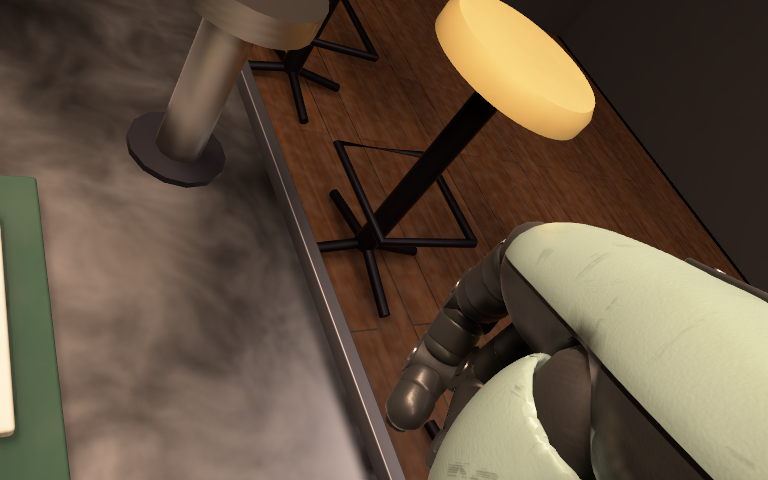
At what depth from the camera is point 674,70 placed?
3.683 meters

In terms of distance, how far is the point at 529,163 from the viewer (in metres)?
2.741

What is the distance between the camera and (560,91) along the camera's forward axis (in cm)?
119.8

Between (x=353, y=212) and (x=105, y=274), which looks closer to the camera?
(x=105, y=274)

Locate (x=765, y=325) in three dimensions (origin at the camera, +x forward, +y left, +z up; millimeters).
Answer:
(71, -46, -10)

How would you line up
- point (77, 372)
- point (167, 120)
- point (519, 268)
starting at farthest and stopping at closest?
point (167, 120) > point (77, 372) > point (519, 268)

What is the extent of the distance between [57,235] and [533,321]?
30.6 cm

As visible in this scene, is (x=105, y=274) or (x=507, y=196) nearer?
(x=105, y=274)

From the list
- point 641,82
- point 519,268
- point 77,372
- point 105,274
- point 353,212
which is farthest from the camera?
point 641,82

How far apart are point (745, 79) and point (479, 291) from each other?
392.4 cm

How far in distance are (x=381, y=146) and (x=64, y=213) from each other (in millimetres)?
1854

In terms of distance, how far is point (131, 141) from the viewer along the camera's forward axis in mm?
391

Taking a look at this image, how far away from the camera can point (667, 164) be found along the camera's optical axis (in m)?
3.709

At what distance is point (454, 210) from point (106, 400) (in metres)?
1.386

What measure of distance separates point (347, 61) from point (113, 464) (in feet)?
7.505

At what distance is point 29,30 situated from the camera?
1.341 feet

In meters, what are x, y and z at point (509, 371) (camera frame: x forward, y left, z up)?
(0.093, -0.020, -0.021)

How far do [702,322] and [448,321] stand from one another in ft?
0.360

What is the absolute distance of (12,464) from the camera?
9.68 inches

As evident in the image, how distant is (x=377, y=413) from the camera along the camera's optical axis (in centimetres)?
35.5

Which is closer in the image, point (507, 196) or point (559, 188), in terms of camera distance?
point (507, 196)

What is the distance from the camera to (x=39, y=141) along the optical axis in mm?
358

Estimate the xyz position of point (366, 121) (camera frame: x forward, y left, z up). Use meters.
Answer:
(2.203, 0.066, 0.446)
